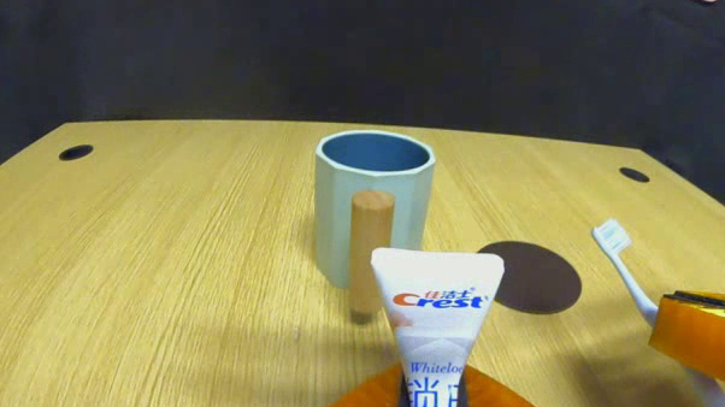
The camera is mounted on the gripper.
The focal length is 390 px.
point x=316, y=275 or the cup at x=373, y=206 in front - The cup at x=373, y=206.
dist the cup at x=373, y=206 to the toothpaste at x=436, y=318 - 102 mm.
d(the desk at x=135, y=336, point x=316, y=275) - 154 mm.
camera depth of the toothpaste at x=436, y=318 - 122 mm.
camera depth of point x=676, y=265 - 309 mm.
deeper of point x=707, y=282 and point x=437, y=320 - Point x=707, y=282.
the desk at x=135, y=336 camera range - 224 mm.
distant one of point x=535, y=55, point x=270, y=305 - Point x=535, y=55.
